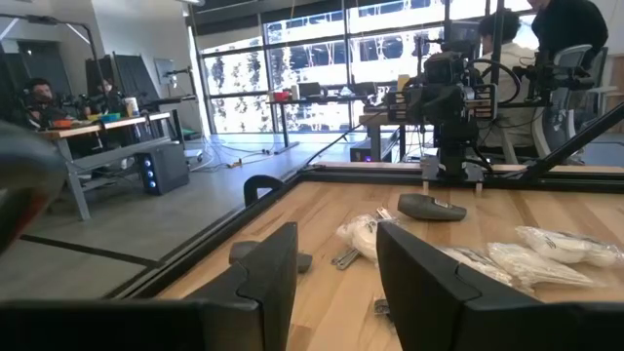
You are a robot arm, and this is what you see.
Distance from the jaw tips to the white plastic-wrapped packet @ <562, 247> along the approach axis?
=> 235mm
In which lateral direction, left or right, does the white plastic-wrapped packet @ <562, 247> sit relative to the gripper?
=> right
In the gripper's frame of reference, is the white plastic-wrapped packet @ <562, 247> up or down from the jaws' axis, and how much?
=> down by 154mm
